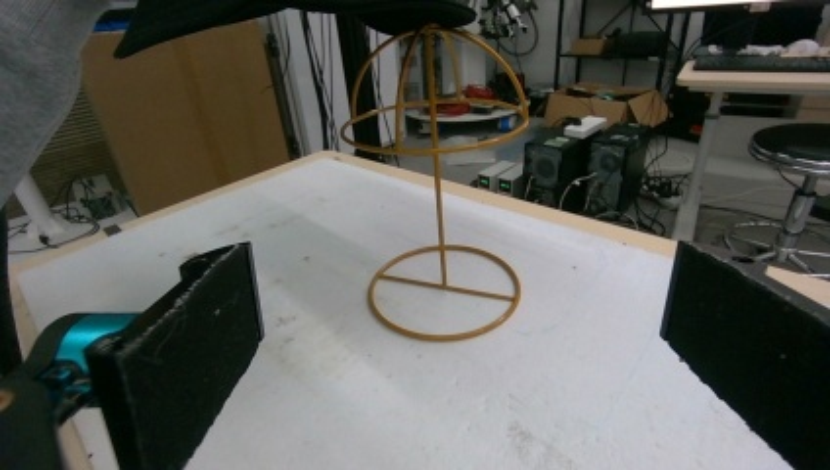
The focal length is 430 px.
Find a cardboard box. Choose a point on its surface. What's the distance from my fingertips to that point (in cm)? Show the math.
Where the fingertips would meet: pixel (448, 267), depth ≈ 11.2 cm
Cardboard box: pixel (617, 102), depth ≈ 234.1 cm
Ahead = object depth - fingertip depth = 234.1 - 11.2 = 222.9 cm
Right of the fingertips ≈ 111.9 cm
Down from the fingertips ≈ -74.6 cm
Straight-line distance = √(ahead² + right² + down²) = √(222.9² + 111.9² + (-74.6)²) = 260.3 cm
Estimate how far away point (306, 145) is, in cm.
198.4
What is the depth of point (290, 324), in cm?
41.5
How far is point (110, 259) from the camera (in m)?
0.567
